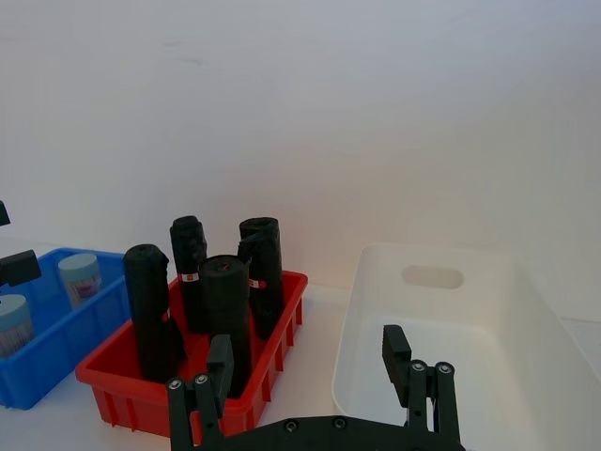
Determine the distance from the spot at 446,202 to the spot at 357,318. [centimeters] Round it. 21
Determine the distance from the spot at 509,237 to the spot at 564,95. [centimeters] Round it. 19
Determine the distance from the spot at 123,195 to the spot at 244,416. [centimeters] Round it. 50
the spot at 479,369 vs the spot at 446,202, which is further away spot at 446,202
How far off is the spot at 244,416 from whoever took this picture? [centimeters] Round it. 33
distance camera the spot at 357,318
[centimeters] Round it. 46
